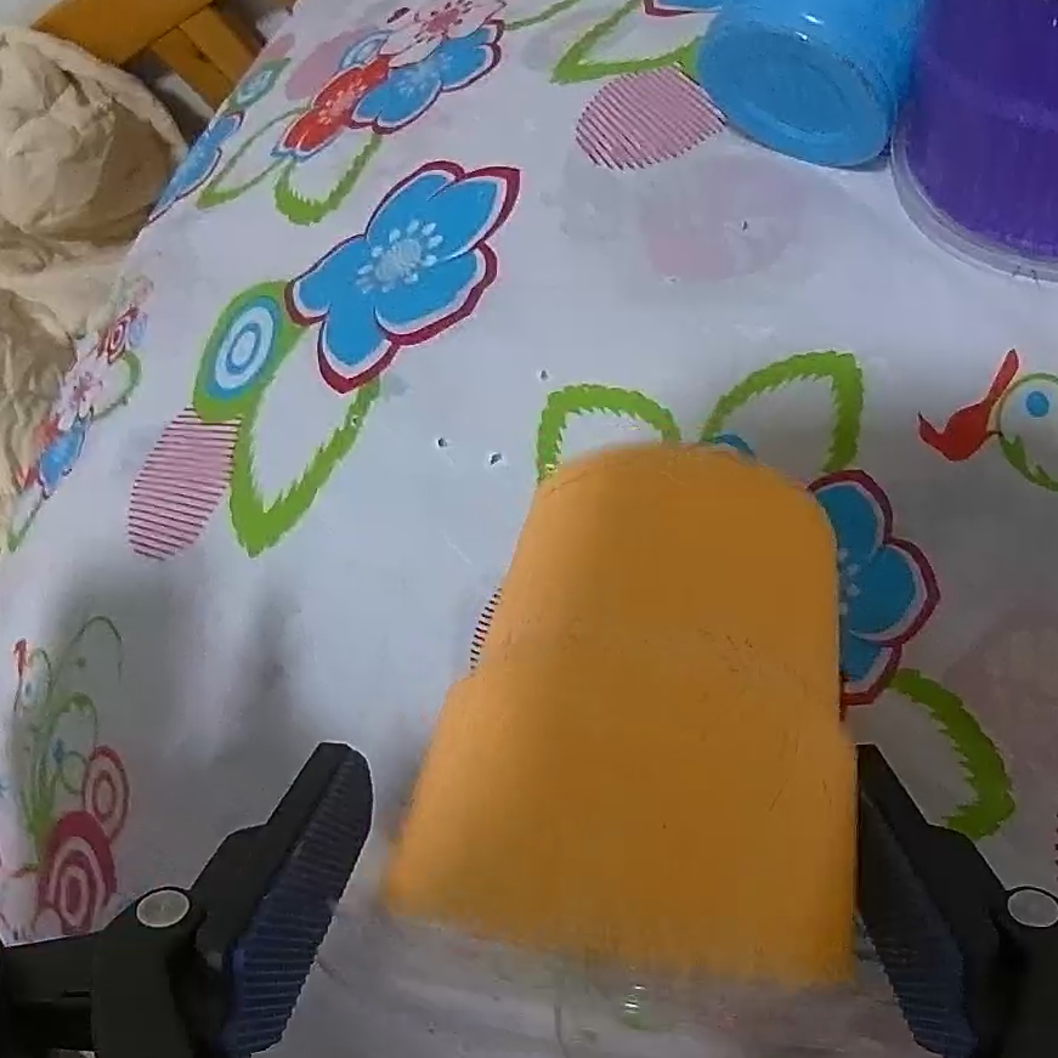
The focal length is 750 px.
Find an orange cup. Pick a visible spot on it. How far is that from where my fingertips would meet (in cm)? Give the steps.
Where the fingertips would meet: at (600, 768), depth ~ 12.9 cm
Orange cup: at (651, 716), depth ~ 8.1 cm
Forward = object depth - fingertip depth = 8.1 - 12.9 = -4.8 cm
Right of the fingertips ~ 0.5 cm
Down from the fingertips ~ -2.0 cm
Distance = sqrt(forward**2 + right**2 + down**2) = sqrt((-4.8)**2 + 0.5**2 + (-2.0)**2) = 5.2 cm
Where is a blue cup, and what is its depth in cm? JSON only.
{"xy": [827, 23], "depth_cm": 13.0}
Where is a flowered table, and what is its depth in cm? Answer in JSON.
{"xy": [724, 315], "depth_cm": 16.9}
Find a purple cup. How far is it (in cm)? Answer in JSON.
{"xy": [1040, 72], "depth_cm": 10.0}
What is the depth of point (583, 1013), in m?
0.127
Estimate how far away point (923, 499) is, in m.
0.138
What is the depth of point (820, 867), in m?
0.080
